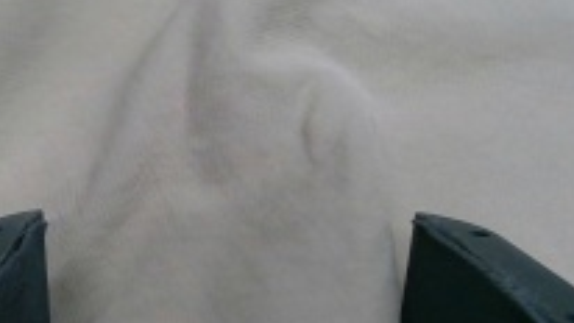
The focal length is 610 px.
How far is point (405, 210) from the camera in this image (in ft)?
0.361

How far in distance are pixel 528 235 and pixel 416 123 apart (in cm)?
2.9

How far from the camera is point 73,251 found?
96 mm

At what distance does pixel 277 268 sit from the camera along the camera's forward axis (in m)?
0.099

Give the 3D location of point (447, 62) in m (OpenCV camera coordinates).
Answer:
(0.032, -0.020, 0.137)

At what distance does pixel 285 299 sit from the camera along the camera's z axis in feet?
0.316

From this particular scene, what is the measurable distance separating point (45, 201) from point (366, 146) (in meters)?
0.057

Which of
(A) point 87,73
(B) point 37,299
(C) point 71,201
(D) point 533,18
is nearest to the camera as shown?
(B) point 37,299

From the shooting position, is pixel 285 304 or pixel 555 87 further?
pixel 555 87

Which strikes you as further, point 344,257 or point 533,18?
point 533,18

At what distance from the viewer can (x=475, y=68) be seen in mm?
136

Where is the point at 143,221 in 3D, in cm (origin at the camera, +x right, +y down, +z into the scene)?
(-2.5, 1.0, 10.1)

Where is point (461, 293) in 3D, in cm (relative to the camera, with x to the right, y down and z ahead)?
(2.3, 1.8, 8.6)

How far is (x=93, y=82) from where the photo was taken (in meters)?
0.122

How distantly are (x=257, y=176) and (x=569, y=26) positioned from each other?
0.082 metres

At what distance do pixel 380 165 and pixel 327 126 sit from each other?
0.038 ft

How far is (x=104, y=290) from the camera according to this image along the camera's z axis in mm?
94

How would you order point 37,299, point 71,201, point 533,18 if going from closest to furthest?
point 37,299, point 71,201, point 533,18

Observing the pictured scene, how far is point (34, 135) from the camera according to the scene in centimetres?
11.0

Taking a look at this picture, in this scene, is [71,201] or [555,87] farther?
[555,87]

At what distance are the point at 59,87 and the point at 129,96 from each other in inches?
0.58

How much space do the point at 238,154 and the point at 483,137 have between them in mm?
47

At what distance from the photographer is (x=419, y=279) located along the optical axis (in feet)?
0.312
